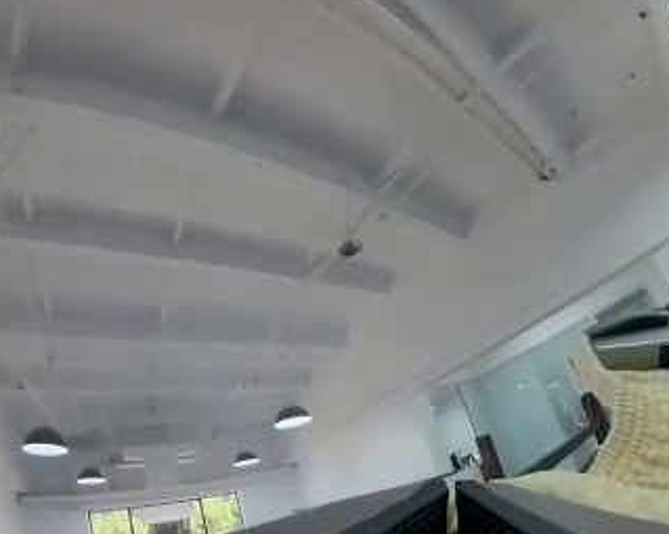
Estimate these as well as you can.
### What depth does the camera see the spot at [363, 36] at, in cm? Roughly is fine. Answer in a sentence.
The spot at [363, 36] sits 194 cm from the camera.

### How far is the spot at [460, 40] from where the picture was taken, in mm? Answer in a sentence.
The range from the camera to the spot at [460, 40] is 1827 mm.

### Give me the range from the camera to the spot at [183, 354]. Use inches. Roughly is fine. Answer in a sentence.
Relative to the camera, the spot at [183, 354] sits at a depth of 196 in.

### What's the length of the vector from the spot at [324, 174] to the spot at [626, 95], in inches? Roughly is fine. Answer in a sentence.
As the crow flies, the spot at [324, 174] to the spot at [626, 95] is 118 in.

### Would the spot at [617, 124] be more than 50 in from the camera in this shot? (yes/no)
Yes

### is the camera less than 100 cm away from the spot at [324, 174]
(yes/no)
No

